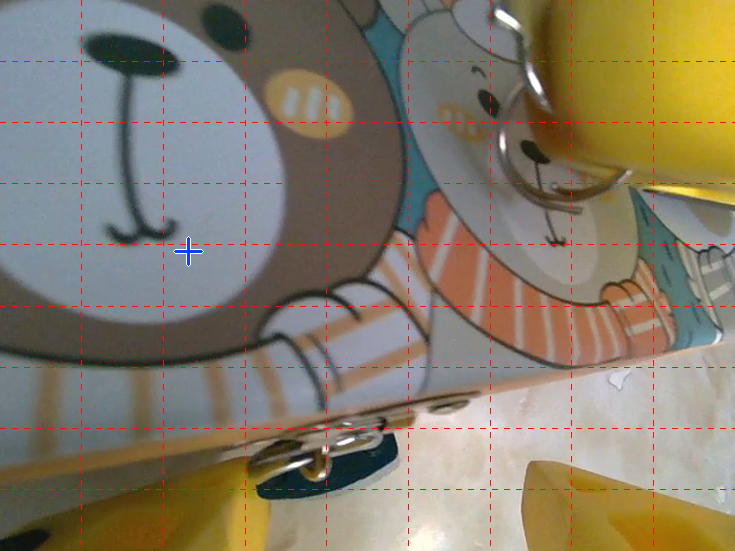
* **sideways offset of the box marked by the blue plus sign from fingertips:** 1.5 cm left
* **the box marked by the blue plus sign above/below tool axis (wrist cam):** 6.0 cm up
